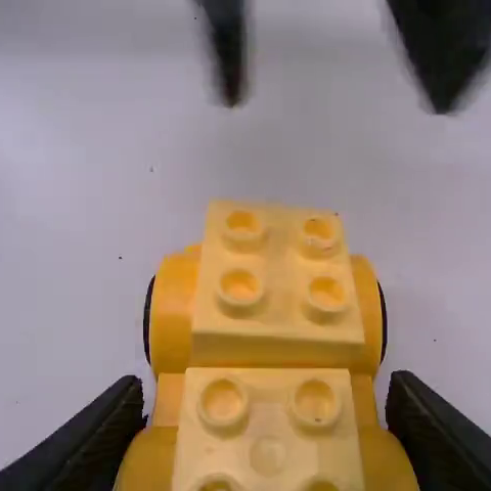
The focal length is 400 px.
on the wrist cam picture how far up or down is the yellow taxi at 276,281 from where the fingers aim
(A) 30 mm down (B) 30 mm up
B
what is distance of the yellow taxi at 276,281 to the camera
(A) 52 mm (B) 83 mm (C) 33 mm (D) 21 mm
B
